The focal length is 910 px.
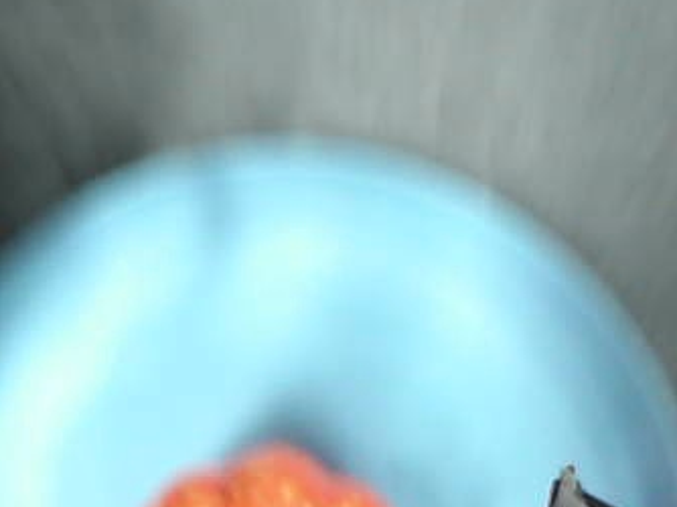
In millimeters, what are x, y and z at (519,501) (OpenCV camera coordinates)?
(48, 65, 243)

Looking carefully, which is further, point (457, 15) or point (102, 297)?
point (457, 15)

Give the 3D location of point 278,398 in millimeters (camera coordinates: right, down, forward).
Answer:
(-16, 40, 248)

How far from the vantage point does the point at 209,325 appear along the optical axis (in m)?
0.252

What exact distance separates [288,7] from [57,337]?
122mm

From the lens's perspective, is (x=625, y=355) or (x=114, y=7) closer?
(x=625, y=355)

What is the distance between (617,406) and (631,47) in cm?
11.0

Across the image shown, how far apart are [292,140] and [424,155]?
3.8 centimetres

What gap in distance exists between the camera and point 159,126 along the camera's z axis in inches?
10.67

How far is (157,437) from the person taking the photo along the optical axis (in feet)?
0.801

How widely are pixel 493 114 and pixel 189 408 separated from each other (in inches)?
4.83

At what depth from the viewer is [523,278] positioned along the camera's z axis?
243 millimetres

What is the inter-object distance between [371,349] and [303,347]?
0.062 ft

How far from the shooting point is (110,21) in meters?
0.280

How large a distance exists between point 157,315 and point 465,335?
0.278 ft

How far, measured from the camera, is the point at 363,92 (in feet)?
0.910

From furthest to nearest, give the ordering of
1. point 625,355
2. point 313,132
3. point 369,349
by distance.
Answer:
point 313,132, point 369,349, point 625,355

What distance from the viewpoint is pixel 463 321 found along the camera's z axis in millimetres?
252

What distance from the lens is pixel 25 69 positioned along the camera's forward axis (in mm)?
274

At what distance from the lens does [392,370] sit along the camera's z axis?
251mm

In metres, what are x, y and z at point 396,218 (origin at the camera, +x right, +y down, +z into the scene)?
(0.015, -0.009, 0.248)

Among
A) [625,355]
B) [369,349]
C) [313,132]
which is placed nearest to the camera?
[625,355]
